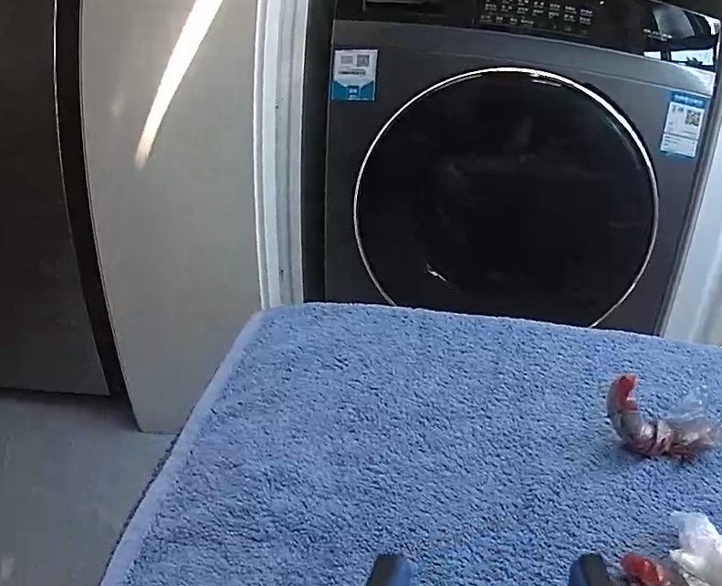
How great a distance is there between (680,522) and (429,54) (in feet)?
2.353

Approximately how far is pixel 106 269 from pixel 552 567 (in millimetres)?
917

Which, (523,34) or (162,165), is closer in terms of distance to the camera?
(523,34)

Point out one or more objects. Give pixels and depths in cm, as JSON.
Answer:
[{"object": "blue-towelled table", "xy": [460, 465], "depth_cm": 31.9}]

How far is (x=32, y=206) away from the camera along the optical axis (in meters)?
0.958

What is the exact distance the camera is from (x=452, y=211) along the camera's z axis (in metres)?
0.861

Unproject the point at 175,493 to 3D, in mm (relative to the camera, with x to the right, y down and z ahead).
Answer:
(-114, 110, 305)

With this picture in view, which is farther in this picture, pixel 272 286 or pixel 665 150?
pixel 272 286

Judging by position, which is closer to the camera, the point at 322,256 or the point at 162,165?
the point at 162,165

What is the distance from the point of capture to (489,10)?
0.739 m

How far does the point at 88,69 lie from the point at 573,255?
85.0 cm

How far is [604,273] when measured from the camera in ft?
2.808

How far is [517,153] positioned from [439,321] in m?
0.436

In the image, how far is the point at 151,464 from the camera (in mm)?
1025

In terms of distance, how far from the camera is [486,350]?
435 mm

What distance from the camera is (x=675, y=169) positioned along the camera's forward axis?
784 mm

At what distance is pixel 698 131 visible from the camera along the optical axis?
754 millimetres

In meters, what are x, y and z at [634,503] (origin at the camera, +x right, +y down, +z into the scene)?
(0.160, 0.121, 0.284)
